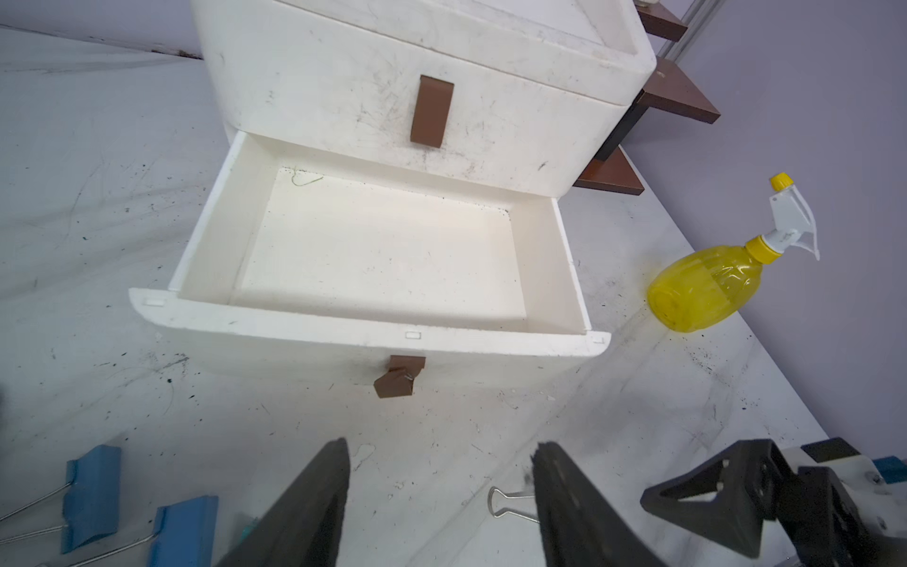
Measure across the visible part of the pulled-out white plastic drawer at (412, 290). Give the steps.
Actual span ≈ 24.1 cm
Opposite edges: (189, 242), (590, 328)
Span in the image = √((590 − 189)² + (328 − 242)²) = 410 px
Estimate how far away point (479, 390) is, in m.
0.325
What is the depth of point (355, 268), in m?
0.259
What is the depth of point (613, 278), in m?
0.473
